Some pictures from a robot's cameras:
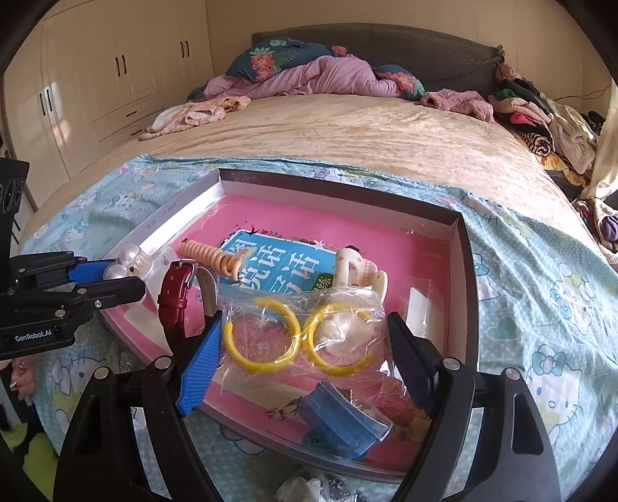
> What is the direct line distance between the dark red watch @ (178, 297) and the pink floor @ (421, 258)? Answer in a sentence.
The dark red watch @ (178, 297) and the pink floor @ (421, 258) sit about 20.0 cm from each other.
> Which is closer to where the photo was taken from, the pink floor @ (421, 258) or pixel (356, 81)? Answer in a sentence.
In the comparison between the pink floor @ (421, 258) and pixel (356, 81), the closer to the camera is the pink floor @ (421, 258).
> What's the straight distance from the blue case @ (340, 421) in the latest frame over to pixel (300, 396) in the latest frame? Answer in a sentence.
The Euclidean distance from the blue case @ (340, 421) in the latest frame to pixel (300, 396) in the latest frame measures 4.1 cm.
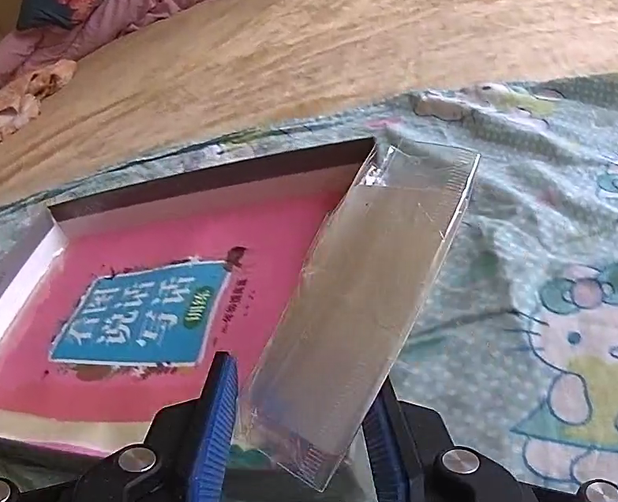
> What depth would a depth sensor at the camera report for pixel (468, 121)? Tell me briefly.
Pixel (468, 121) lies at roughly 35.4 cm from the camera.
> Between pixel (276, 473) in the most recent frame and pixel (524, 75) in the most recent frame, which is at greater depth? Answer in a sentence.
Looking at pixel (276, 473) in the most recent frame and pixel (524, 75) in the most recent frame, the one further back is pixel (524, 75) in the most recent frame.
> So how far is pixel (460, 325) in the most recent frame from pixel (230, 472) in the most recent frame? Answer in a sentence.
Measured point to point, pixel (460, 325) in the most recent frame and pixel (230, 472) in the most recent frame are 12.4 cm apart.
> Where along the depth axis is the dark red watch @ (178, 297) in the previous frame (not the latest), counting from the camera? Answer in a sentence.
The dark red watch @ (178, 297) in the previous frame (not the latest) has a depth from the camera of 10.3 cm.
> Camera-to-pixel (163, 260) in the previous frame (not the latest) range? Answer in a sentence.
Along the camera's viewing axis, pixel (163, 260) in the previous frame (not the latest) is 19.9 cm out.
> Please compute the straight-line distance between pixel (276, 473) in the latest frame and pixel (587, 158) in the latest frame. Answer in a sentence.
Going straight from pixel (276, 473) in the latest frame to pixel (587, 158) in the latest frame covers 27.2 cm.
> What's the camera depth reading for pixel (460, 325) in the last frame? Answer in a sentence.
Seen from the camera, pixel (460, 325) in the last frame lies at a depth of 22.0 cm.
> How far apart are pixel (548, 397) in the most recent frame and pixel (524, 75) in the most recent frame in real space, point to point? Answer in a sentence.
The distance from pixel (548, 397) in the most recent frame to pixel (524, 75) in the most recent frame is 33.8 cm.
